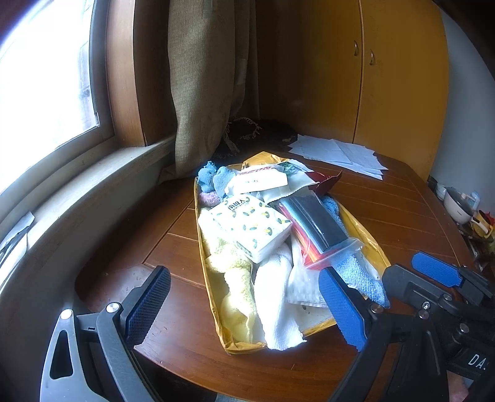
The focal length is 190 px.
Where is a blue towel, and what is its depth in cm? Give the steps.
Pixel: (207, 172)
Edges: (205, 192), (208, 161)
Span in pixels = √((208 - 205)² + (192 - 161)²) = 31 px
True span ≈ 4.6 cm
Depth = focal length · true span / span in pixels = 190 · 4.6 / 31 = 28.2 cm
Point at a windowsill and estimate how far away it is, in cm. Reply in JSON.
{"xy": [124, 162], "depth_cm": 27.6}
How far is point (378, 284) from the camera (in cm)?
12.7
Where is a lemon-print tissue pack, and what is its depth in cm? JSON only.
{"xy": [256, 228], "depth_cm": 17.1}
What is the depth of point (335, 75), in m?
0.484
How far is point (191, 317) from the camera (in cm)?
17.3
